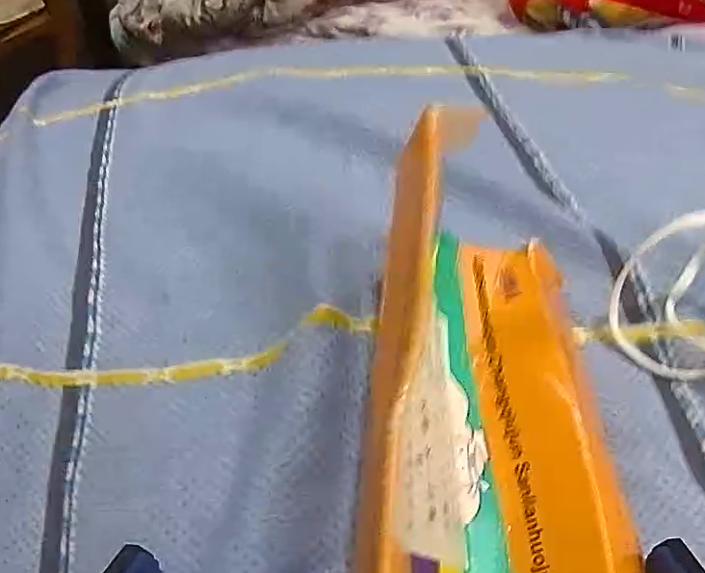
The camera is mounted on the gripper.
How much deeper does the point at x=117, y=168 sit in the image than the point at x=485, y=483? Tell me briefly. 11.2 cm more distance.
